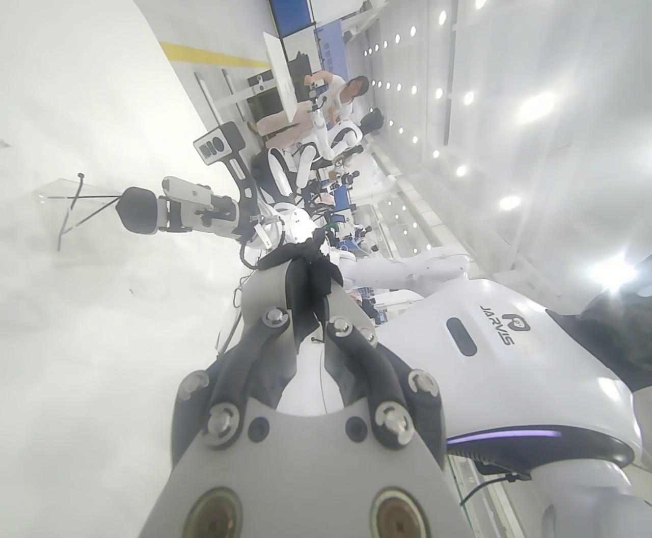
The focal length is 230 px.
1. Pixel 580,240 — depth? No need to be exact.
3.1 meters.
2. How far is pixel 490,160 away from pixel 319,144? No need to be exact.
3.5 meters.
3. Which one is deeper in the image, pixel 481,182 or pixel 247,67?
Pixel 481,182.
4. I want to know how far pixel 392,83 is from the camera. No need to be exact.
5.7 meters.
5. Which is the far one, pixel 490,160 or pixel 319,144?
Pixel 490,160.
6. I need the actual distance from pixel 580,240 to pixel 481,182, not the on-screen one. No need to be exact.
1.8 meters.
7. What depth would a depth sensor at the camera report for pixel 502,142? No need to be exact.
3.7 meters.
